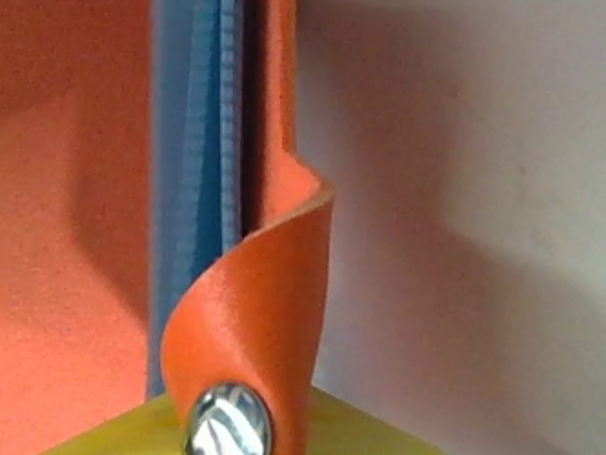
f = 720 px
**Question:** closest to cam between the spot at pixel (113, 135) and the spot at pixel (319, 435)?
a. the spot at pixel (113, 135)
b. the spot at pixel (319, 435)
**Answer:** b. the spot at pixel (319, 435)

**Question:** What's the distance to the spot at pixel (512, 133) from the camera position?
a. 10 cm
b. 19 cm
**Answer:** a. 10 cm

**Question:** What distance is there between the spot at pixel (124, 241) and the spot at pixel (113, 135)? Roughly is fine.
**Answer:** 2 cm.

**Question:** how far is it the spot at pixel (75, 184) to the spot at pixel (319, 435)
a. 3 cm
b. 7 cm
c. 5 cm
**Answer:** b. 7 cm

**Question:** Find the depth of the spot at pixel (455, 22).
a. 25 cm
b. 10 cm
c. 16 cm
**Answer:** b. 10 cm

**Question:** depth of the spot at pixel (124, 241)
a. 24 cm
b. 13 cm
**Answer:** b. 13 cm

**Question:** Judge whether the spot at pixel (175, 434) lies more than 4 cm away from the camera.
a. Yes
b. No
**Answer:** a. Yes

